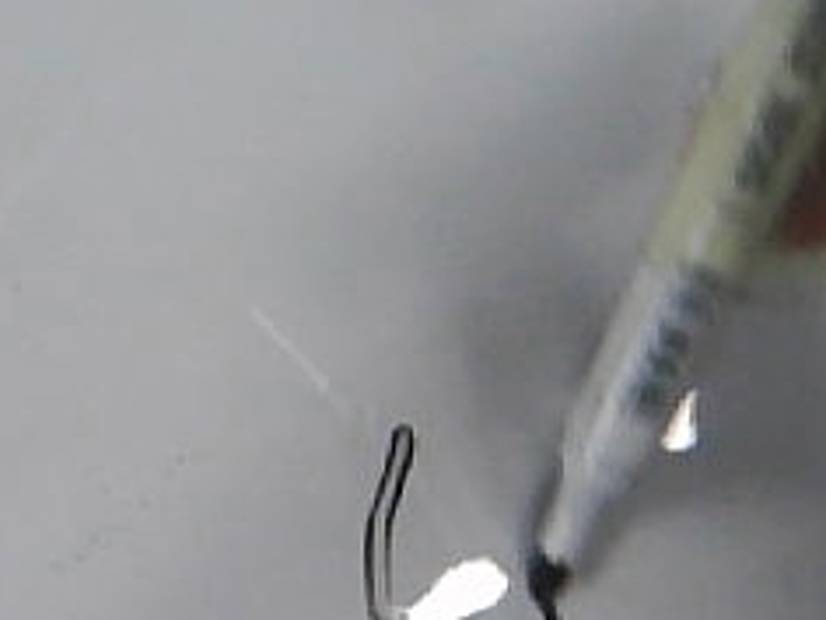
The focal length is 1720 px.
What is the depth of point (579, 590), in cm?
26.8
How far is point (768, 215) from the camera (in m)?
0.234
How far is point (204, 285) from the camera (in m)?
0.252
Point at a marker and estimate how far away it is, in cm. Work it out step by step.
Location: (782, 82)
Opposite edges: (695, 128), (800, 176)
Apparent size = √((800 − 695)² + (176 − 128)²) = 115 px
True size ≈ 1.5 cm
Distance from the camera = focal length × true size ÷ apparent size = 1720 × 1.5 ÷ 115 = 22.4 cm
